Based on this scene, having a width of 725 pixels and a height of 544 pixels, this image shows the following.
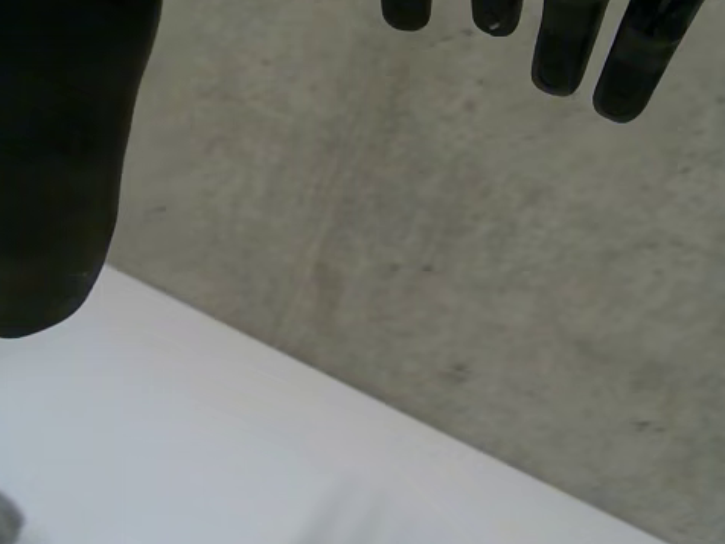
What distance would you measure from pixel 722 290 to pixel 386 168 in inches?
14.71

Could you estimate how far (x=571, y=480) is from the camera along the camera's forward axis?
2.181 feet

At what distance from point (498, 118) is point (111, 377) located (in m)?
0.473

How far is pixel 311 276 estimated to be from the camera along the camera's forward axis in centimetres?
72.1

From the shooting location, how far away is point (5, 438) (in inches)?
18.96

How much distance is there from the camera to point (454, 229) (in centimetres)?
66.5

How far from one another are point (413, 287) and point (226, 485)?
0.291m

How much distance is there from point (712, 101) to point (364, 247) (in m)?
0.392

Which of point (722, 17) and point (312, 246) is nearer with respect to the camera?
point (722, 17)

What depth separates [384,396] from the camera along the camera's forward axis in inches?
28.09

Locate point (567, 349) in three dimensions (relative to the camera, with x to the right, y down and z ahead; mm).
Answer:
(222, 84, 648)

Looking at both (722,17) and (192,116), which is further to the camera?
(192,116)

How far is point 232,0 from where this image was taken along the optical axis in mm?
704

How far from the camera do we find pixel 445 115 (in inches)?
25.63

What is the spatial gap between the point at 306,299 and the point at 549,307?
11.03 inches

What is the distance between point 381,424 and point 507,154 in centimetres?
32.5

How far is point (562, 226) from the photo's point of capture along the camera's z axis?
0.632m

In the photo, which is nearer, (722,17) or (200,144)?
(722,17)

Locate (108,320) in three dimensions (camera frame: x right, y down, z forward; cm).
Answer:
(-27.8, 5.3, 66.9)

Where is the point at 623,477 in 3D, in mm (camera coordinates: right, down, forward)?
(282, 222, 648)

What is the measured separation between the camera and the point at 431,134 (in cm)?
65.8
